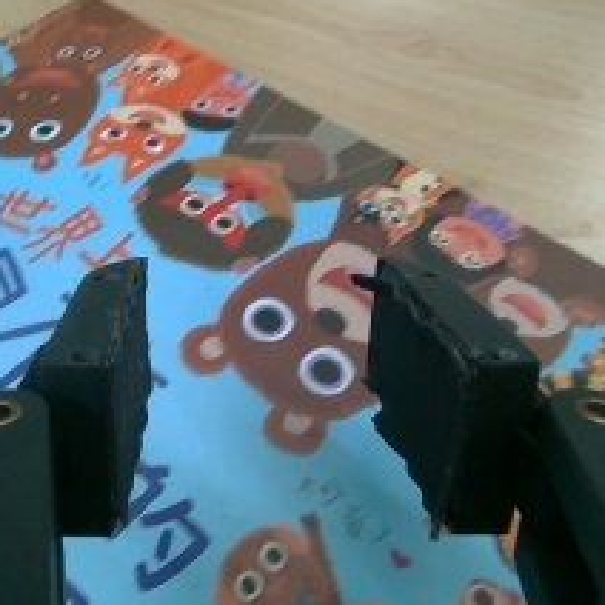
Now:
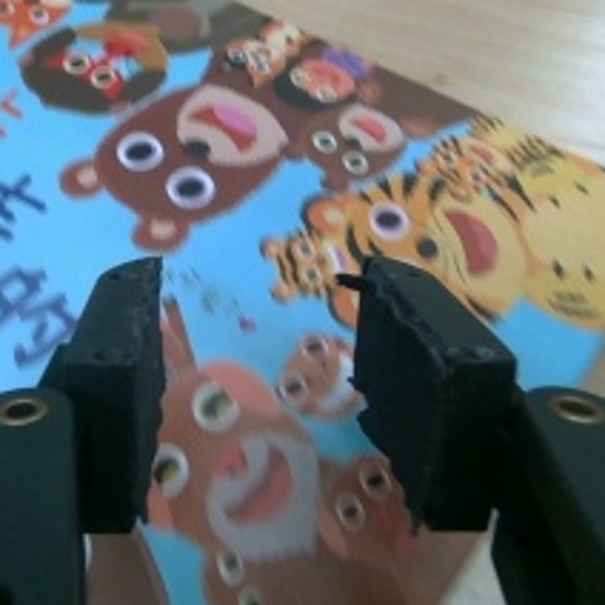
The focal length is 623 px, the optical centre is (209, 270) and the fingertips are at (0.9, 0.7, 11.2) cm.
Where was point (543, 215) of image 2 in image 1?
out of view
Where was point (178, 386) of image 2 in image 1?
out of view
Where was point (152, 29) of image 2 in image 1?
[275, 168]
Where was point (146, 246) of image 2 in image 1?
[279, 444]
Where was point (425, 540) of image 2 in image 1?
out of view
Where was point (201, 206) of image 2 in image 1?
[338, 396]
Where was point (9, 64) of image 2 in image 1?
[123, 200]
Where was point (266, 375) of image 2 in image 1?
out of view
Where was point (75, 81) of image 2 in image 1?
[192, 225]
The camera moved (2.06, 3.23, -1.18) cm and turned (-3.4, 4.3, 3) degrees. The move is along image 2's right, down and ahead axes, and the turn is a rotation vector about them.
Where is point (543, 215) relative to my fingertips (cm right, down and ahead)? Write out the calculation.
Same point in image 1: out of view, so can't triangulate
Depth by eye ≈ 13.8 cm
Right of the camera = (x - centre x) · depth / focal length = (543 - 209) · 13.8 / 623 = 7.4 cm
Down from the camera = (y - centre y) · depth / focal length = (215 - 270) · 13.8 / 623 = -1.2 cm
Offset = (right, down, depth) - fingertips = (7.4, -1.2, 13.8) - (0.9, 0.7, 11.2) = (6.5, -1.9, 2.6) cm
If I closed now, would that point be between the fingertips? no
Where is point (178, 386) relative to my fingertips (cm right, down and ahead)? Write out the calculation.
Same point in image 1: out of view, so can't triangulate
Depth by eye ≈ 12.0 cm
Right of the camera = (x - centre x) · depth / focal length = (178 - 209) · 12.0 / 623 = -0.6 cm
Down from the camera = (y - centre y) · depth / focal length = (386 - 270) · 12.0 / 623 = 2.2 cm
Offset = (right, down, depth) - fingertips = (-0.6, 2.2, 12.0) - (0.9, 0.7, 11.2) = (-1.5, 1.5, 0.8) cm
If I closed now, would that point be between the fingertips? maybe
